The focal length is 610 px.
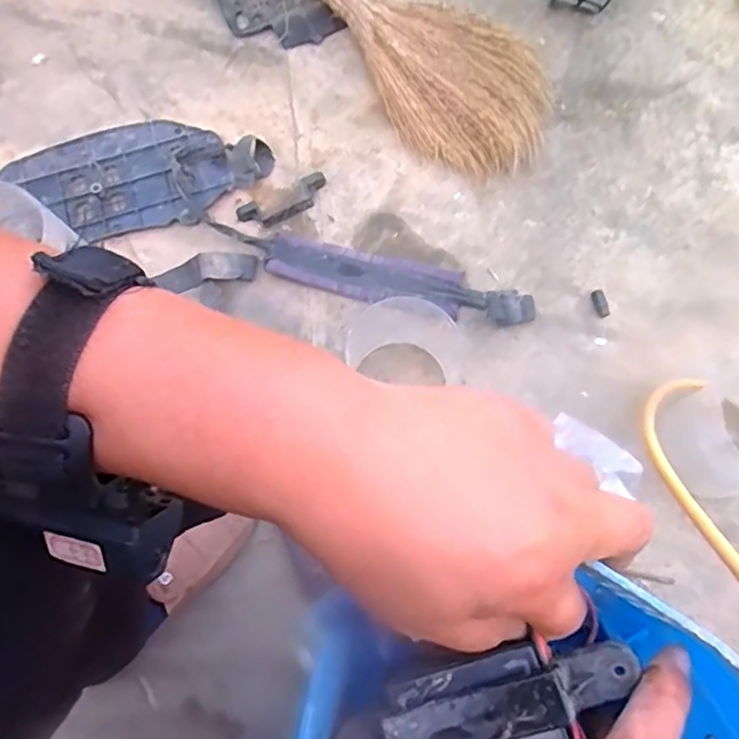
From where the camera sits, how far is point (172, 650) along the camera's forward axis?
66.2 cm

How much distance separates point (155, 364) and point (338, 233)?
63.5cm

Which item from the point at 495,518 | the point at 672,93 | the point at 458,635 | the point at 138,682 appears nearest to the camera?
the point at 495,518

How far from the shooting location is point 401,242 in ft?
2.58

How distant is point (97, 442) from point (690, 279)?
0.76 m

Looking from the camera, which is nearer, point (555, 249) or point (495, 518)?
point (495, 518)

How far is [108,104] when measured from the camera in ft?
2.82

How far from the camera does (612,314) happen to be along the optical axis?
0.75m

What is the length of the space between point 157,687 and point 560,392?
1.827 feet

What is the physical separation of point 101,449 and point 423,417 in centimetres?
10.7

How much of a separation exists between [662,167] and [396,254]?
0.37m

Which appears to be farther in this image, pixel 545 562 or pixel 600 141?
pixel 600 141

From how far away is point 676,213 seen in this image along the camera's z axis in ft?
2.56

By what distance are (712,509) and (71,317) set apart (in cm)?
71.5

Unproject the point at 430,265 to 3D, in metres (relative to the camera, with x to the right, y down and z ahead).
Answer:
(0.077, -0.132, 0.769)

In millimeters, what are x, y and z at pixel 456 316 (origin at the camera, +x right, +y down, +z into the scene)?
(109, -67, 754)

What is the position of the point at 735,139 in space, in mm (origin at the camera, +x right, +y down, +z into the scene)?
(486, -306, 805)

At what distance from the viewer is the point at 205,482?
0.19m

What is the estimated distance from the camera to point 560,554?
210mm

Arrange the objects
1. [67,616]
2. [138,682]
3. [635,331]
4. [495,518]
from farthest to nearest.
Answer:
[635,331], [138,682], [67,616], [495,518]

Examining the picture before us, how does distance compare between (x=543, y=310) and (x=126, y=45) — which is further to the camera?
(x=126, y=45)

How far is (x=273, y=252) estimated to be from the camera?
2.501 ft

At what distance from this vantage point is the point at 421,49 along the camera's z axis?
0.80m
